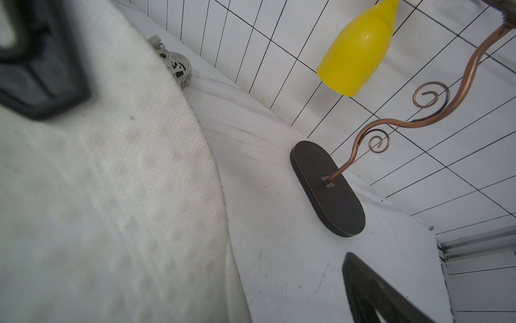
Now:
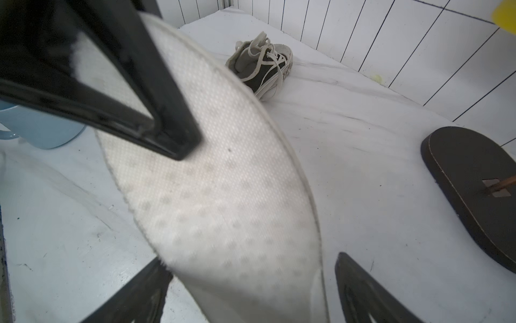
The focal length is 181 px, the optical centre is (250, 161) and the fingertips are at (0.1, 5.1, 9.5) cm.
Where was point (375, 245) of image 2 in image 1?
[262, 236]
